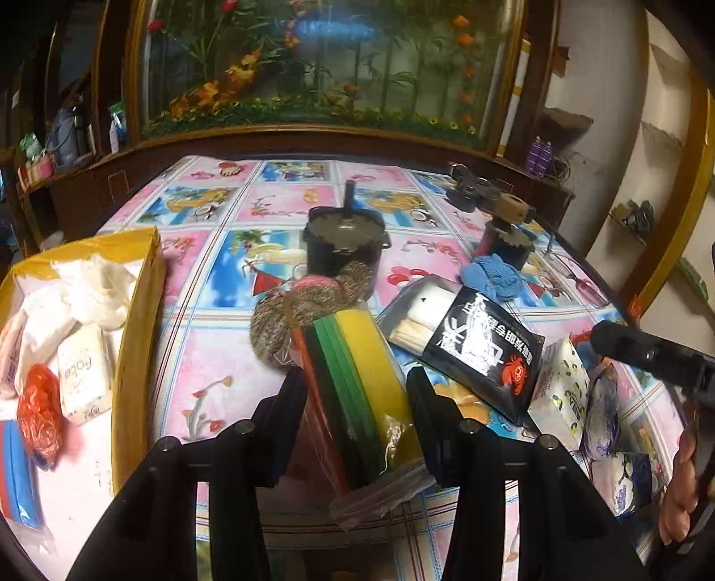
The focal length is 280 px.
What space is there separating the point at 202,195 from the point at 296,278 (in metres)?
0.259

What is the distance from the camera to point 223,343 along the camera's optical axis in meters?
0.177

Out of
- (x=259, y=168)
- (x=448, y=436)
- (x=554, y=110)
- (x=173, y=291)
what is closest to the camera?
(x=448, y=436)

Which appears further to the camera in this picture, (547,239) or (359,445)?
(547,239)

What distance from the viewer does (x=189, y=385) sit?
5.81 inches

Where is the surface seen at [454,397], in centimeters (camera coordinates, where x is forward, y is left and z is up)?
(17.0, -6.6, -6.6)

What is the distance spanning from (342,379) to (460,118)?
149.3cm

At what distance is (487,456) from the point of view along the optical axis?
0.193 ft

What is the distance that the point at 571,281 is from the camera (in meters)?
0.311

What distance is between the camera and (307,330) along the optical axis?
0.130 m

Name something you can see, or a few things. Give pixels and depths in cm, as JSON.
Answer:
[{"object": "grey yarn skein", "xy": [309, 299], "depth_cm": 15.0}, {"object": "yellow box", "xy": [134, 313], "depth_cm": 13.2}]

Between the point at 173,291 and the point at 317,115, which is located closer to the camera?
the point at 173,291

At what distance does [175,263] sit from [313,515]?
25.0 centimetres

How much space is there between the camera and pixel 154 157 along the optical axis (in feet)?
2.978

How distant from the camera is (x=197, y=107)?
85.7cm

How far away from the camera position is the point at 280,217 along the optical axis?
318 millimetres

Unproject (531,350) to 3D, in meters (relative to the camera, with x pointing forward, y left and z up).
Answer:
(0.168, -0.126, -0.036)

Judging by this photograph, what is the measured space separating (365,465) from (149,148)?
1484 millimetres
